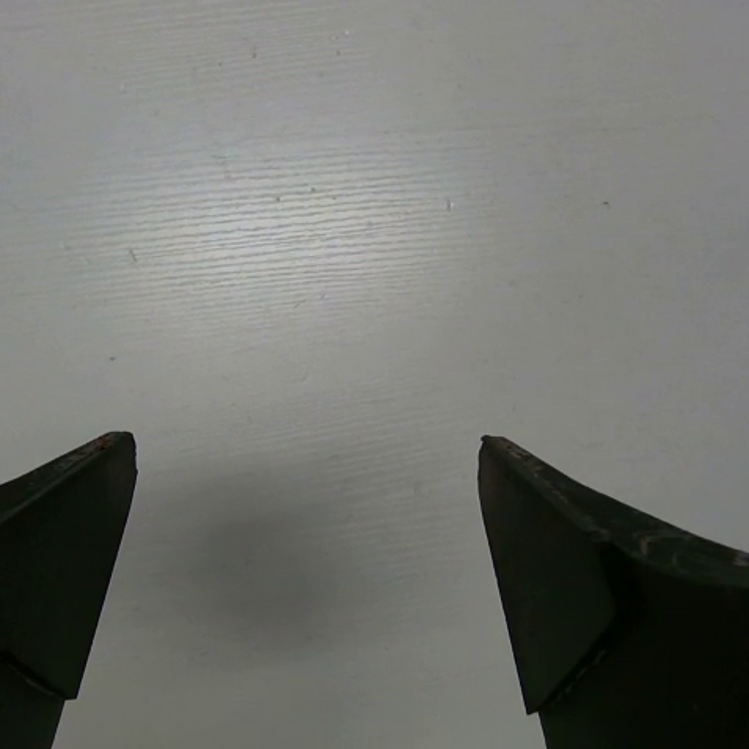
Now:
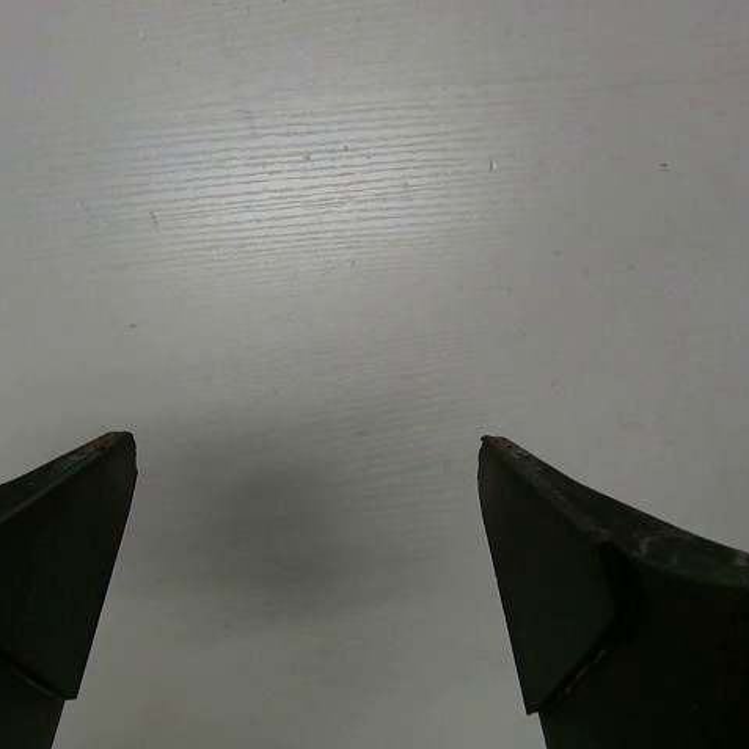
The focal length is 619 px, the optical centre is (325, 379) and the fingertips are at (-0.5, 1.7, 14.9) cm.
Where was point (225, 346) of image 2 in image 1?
[201, 376]
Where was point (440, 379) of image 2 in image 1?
[407, 404]
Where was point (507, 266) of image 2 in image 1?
[467, 296]
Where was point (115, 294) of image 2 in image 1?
[95, 328]
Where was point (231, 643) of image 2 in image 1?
[212, 670]
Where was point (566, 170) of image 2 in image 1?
[517, 208]
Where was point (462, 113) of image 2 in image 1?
[420, 158]
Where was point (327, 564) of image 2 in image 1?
[306, 585]
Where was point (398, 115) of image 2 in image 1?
[360, 159]
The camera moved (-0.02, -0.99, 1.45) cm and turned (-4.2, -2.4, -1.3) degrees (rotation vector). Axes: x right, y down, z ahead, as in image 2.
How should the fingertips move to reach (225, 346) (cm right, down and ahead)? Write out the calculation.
Same point in image 1: (201, 376)
Lens distortion: small
Without the rotation = (201, 376) rotated by (4.2, 2.4, 1.3) degrees = (228, 328)
Parallax in y = 328 − 346 = -18 px
Pixels from centre = 328 − 379 = -51 px
Depth = (focal length × move down − pixels from centre × move ahead) ÷ parallax = (619 × (-0.99) − (-51) × 1.45) ÷ (-18) = (-612.81 − (-73.95)) ÷ (-18) = -538.86 ÷ (-18) = 29.9 cm
Right of the camera = (x − centre x) × depth ÷ focal length = (225 − 325) × 29.9 ÷ 619 = -4.8 cm
Down from the camera = (y − centre y) × depth ÷ focal length = (346 − 379) × 29.9 ÷ 619 = -1.6 cm
Offset = (right, down, depth) − fingertips = (-4.8, -1.6, 29.9) − (-0.5, 1.7, 14.9) = (-4.3, -3.3, 15.0) cm
Is that point where the fingertips would close? no
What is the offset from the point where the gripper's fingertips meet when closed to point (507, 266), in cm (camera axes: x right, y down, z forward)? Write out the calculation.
Same point in image 1: (467, 296)
Lens distortion: small
Without the rotation = (467, 296) rotated by (4.2, 2.4, 1.3) degrees = (499, 252)
Parallax in y = 252 − 266 = -14 px
Pixels from centre = 252 − 379 = -127 px
Depth = (focal length × move down − pixels from centre × move ahead) ÷ parallax = (619 × (-0.99) − (-127) × 1.45) ÷ (-14) = (-612.81 − (-184.15)) ÷ (-14) = -428.66 ÷ (-14) = 30.6 cm
Right of the camera = (x − centre x) × depth ÷ focal length = (507 − 325) × 30.6 ÷ 619 = 9.0 cm
Down from the camera = (y − centre y) × depth ÷ focal length = (266 − 379) × 30.6 ÷ 619 = -5.6 cm
Offset = (right, down, depth) − fingertips = (9.0, -5.6, 30.6) − (-0.5, 1.7, 14.9) = (9.5, -7.3, 15.7) cm
Is that point where the fingertips would close? no
